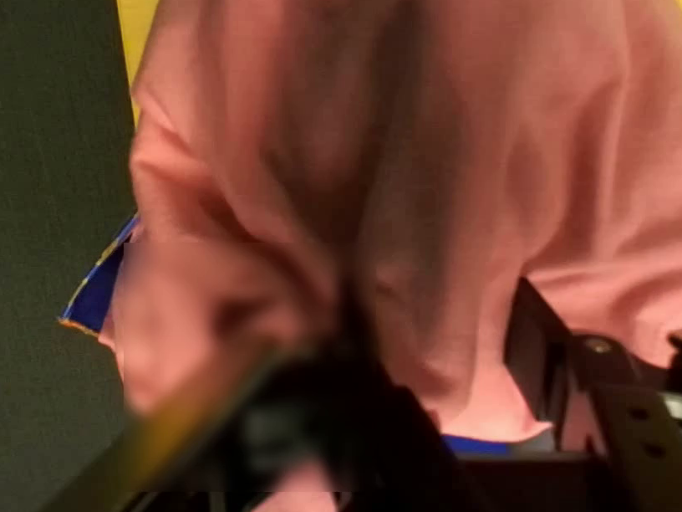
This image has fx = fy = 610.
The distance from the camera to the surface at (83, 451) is 5.5 ft.
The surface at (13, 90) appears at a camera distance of 3.8 ft.
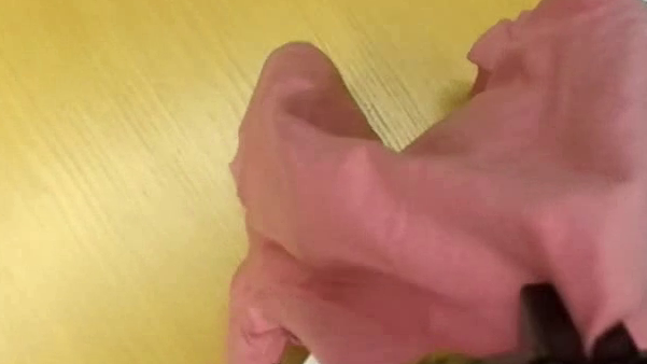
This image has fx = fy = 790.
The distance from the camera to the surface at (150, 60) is 1.5 ft.
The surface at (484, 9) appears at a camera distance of 1.5 ft.
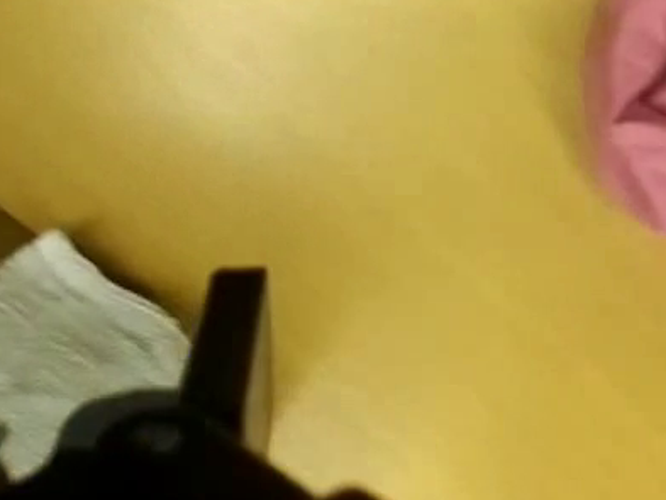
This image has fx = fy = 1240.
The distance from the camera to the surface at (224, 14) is 2.2 ft.
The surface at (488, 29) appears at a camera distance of 2.1 ft.
